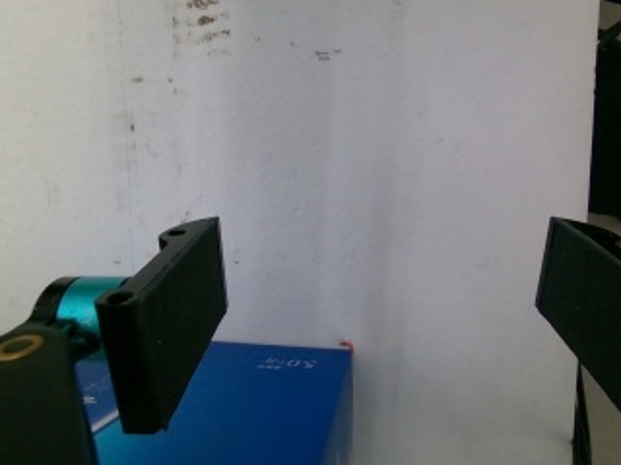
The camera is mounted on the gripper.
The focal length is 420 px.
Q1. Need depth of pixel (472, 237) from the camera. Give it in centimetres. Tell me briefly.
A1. Seen from the camera, pixel (472, 237) lies at a depth of 25.5 centimetres.

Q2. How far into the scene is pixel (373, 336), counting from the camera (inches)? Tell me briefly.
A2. The range from the camera to pixel (373, 336) is 10.8 inches.

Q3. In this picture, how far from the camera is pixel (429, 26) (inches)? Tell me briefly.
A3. Measured from the camera, pixel (429, 26) is 9.8 inches away.

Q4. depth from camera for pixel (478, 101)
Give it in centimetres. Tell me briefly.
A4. Pixel (478, 101) has a depth from the camera of 24.6 centimetres.

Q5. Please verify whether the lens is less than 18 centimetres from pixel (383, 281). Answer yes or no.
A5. No.

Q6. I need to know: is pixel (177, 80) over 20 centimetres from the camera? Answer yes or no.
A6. Yes.

